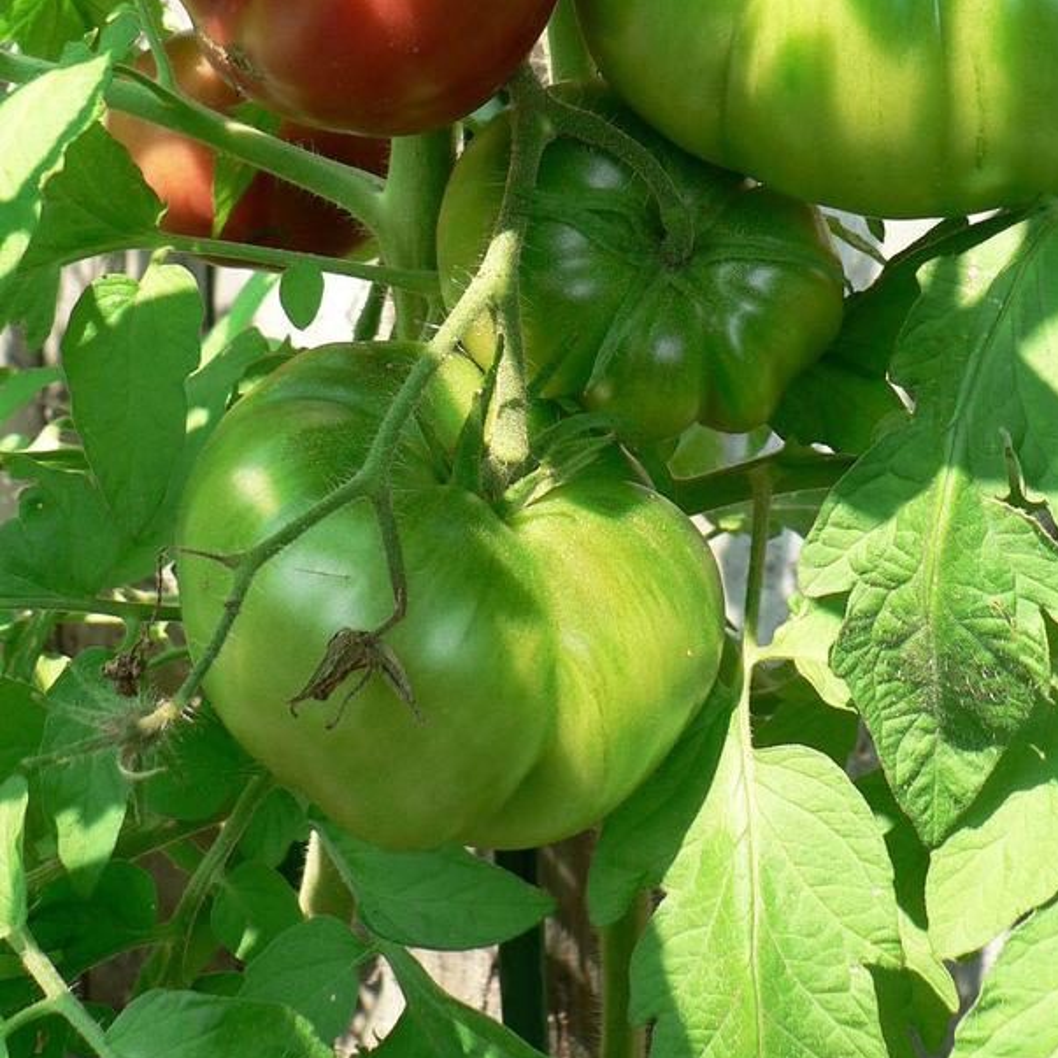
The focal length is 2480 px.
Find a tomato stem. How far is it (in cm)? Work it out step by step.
Location: (388, 423)
Edges: (151, 734), (541, 118)
Size in the image = sqrt((541 - 151)^2 + (734 - 118)^2) = 729 px
Actual size ≈ 12.0 cm
Distance from the camera = focal length * actual size / size in the image = 2480 * 12.0 / 729 = 40.8 cm
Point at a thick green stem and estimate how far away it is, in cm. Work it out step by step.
Location: (414, 221)
Edges: (407, 337), (421, 135)
Size in the image = sqrt((421 - 407)^2 + (337 - 135)^2) = 202 px
Actual size ≈ 4.1 cm
Distance from the camera = focal length * actual size / size in the image = 2480 * 4.1 / 202 = 50.3 cm
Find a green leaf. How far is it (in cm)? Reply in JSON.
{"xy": [964, 474], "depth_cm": 42.5}
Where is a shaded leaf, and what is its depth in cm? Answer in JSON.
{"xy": [1032, 818], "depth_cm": 44.3}
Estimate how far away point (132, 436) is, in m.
0.49
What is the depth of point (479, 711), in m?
0.40
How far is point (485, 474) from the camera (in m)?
0.42
